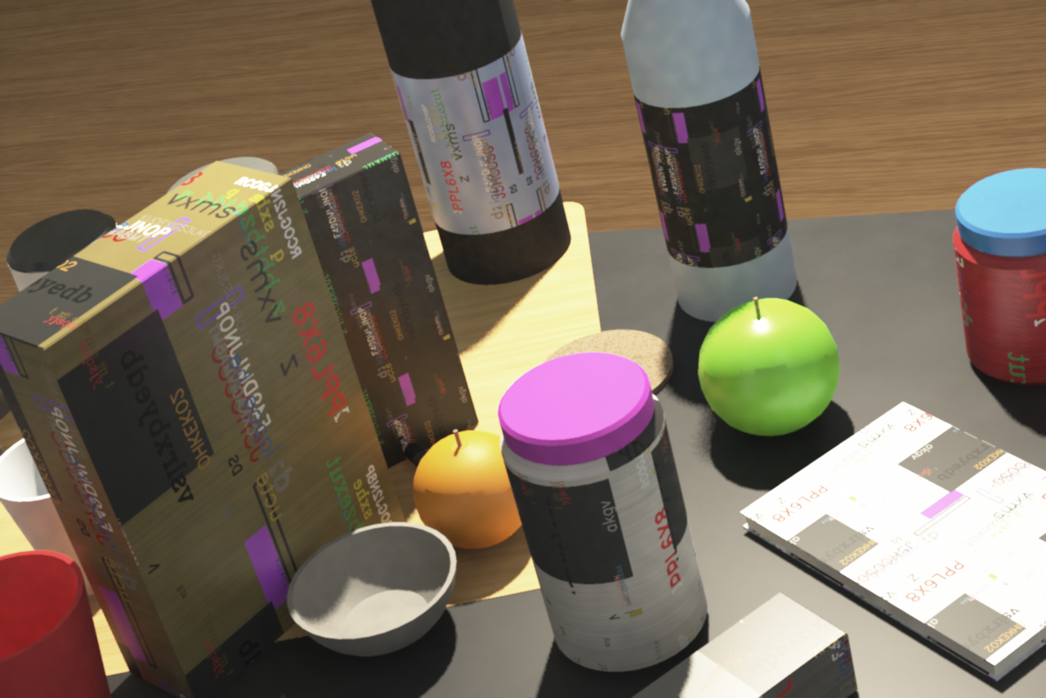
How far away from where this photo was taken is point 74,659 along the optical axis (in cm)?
95.8

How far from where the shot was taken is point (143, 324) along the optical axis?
91.3cm

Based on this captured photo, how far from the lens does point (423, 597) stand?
1.021 meters

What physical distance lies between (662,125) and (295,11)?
2766 millimetres

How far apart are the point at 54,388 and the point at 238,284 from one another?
111mm

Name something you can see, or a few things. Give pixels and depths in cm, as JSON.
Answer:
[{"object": "bowl", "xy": [374, 588], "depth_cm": 103.4}]

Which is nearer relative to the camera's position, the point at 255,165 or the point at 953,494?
the point at 953,494

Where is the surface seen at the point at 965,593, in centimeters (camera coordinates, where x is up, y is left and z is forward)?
(-11.8, -21.3, 92.1)

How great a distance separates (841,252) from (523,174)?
211 millimetres

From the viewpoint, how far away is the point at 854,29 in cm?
314.6

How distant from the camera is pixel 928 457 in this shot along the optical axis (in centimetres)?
101.4

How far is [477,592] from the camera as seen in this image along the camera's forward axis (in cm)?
102.1

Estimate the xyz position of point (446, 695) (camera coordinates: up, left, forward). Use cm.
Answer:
(-17.4, 3.8, 96.0)

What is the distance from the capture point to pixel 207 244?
931mm

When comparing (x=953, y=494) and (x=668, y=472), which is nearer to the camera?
(x=668, y=472)

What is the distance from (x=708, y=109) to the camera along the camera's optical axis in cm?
110.5

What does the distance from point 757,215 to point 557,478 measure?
0.331 m

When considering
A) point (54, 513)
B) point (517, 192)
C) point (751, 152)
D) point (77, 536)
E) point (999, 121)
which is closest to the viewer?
point (77, 536)
